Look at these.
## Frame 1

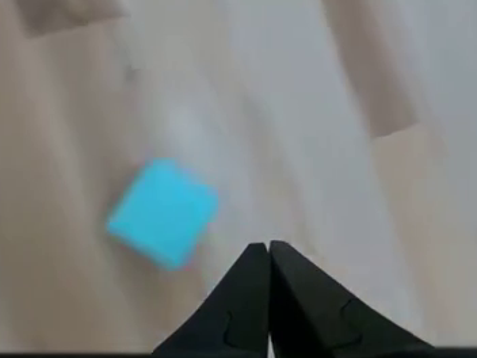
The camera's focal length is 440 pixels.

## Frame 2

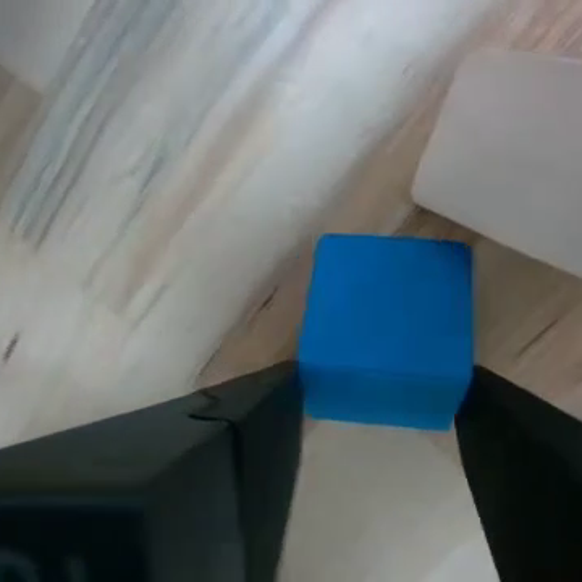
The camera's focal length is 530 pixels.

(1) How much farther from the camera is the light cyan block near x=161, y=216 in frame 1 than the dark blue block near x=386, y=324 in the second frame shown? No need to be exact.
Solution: 7cm
